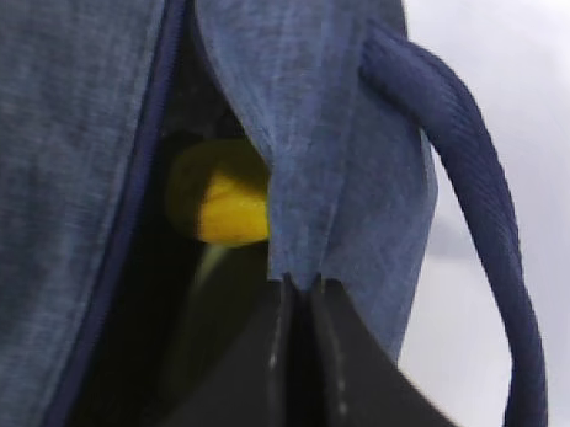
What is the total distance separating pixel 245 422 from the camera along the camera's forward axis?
7.2 centimetres

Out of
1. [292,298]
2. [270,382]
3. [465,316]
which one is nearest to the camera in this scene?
[270,382]

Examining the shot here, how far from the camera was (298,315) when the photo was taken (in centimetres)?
10.7

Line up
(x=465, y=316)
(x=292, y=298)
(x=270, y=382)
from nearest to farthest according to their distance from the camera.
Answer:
(x=270, y=382), (x=292, y=298), (x=465, y=316)

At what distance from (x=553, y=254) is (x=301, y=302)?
0.245 metres

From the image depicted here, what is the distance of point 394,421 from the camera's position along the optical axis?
0.072 meters

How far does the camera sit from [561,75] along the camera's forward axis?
1.104ft

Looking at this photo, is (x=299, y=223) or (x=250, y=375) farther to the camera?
(x=299, y=223)

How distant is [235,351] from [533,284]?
10.16 inches

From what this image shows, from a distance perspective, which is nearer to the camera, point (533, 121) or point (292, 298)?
point (292, 298)

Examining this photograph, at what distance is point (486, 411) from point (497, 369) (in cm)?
2.1

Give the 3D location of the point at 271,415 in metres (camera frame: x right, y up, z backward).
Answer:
(-0.002, -0.024, -0.074)

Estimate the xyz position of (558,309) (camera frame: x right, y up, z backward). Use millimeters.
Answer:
(138, -48, -305)

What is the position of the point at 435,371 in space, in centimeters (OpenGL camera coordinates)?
(7.5, -7.9, -30.3)

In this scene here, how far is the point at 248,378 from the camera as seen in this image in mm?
83

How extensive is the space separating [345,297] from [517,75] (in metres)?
0.279

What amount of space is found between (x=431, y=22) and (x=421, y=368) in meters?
0.199

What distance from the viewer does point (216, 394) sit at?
79mm

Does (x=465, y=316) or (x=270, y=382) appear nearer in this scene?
(x=270, y=382)

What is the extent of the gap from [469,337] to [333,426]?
0.251 m

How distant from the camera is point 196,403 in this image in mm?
78

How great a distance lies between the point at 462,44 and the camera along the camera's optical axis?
1.144 ft

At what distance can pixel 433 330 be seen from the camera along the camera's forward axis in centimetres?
30.9
